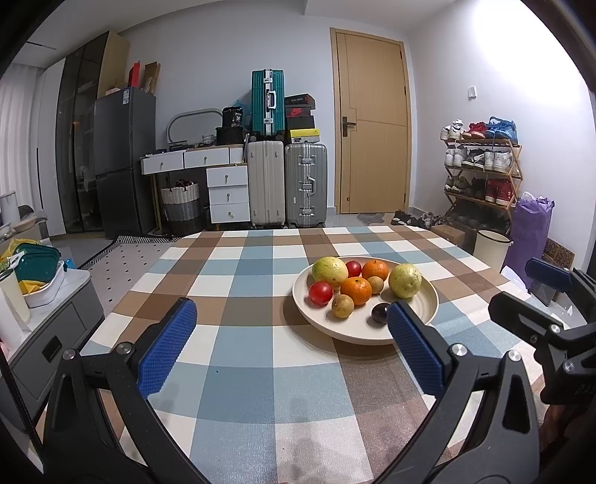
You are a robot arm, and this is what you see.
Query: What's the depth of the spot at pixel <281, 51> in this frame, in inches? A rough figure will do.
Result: 83 inches
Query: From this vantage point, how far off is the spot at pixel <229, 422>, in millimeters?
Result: 151 millimeters
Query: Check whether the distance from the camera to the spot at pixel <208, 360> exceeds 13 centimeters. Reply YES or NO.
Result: YES
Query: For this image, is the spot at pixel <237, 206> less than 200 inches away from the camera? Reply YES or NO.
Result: YES
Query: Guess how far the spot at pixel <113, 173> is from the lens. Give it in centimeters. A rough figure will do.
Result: 184 centimeters
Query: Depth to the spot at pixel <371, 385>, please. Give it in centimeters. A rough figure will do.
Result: 19 centimeters
